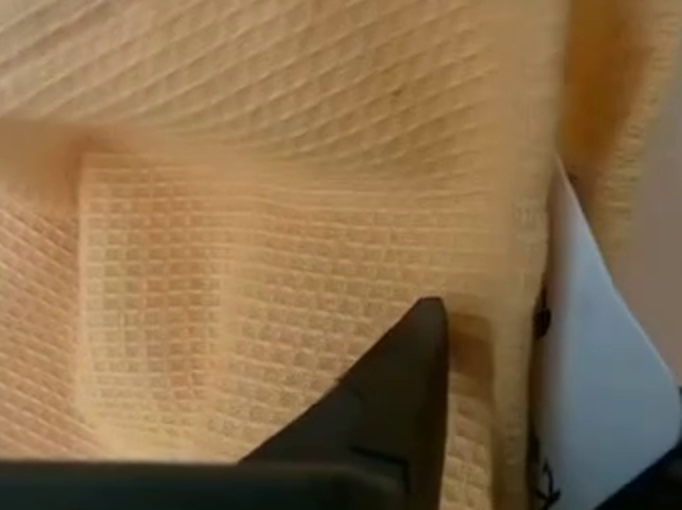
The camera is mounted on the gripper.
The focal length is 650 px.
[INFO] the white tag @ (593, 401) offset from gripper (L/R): right: 0.9 cm
